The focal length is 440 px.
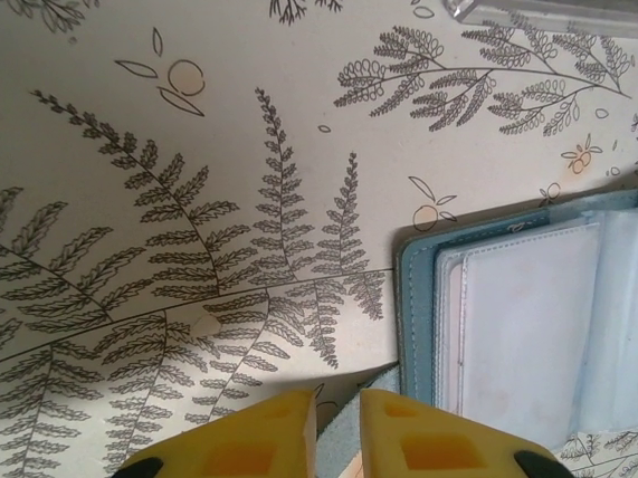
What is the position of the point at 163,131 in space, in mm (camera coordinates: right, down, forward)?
(-33, -23, 95)

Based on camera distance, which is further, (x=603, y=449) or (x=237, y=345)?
(x=603, y=449)

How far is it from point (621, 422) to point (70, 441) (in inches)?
7.92

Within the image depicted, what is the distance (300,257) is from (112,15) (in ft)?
0.22

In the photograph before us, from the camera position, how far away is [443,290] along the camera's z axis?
0.12 metres

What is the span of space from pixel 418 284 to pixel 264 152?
57 millimetres

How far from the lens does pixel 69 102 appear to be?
0.285 ft

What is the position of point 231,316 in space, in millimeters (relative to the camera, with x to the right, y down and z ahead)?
(-22, 20, 111)

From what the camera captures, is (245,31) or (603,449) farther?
(603,449)

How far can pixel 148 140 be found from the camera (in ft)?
0.31

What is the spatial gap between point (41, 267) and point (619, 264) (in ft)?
0.57

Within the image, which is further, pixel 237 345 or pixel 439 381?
pixel 439 381

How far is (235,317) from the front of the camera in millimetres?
112

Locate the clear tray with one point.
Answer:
(561, 2)

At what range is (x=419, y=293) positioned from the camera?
126 millimetres

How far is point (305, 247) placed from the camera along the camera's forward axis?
4.50 inches

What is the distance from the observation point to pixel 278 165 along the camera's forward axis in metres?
0.11

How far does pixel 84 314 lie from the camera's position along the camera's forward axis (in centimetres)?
9.7
